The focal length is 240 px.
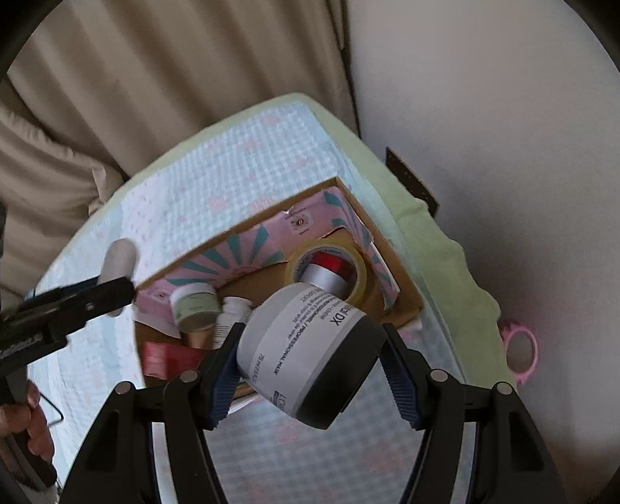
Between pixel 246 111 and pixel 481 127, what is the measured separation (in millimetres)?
581

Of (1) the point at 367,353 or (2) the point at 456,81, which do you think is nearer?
(1) the point at 367,353

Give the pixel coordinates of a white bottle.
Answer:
[229, 316]

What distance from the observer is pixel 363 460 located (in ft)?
0.646

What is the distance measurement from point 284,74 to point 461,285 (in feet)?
2.379

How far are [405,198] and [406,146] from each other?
26.7 centimetres

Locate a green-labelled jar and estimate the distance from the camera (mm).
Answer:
(193, 304), 277 mm

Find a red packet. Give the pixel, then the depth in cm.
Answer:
[166, 357], 21.1 cm

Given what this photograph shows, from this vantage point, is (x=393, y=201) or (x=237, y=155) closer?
(x=393, y=201)

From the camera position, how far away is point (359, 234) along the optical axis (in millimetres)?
274

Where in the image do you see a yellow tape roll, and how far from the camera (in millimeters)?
[360, 269], 270 millimeters

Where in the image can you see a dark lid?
(342,371)

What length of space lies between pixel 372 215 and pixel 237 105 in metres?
0.625

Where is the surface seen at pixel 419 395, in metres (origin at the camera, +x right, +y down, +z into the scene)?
(0.037, 0.047, 0.064)

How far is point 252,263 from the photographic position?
317mm

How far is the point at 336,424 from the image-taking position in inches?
9.00

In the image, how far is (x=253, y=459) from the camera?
0.222 metres

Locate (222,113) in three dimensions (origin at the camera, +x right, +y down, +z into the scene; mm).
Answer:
(-285, -456, 658)

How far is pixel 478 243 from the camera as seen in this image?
42.4 cm

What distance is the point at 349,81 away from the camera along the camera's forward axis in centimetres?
62.7

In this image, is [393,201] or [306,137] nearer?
[393,201]

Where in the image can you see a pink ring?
(521, 348)

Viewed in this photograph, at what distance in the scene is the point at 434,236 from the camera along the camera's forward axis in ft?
1.082
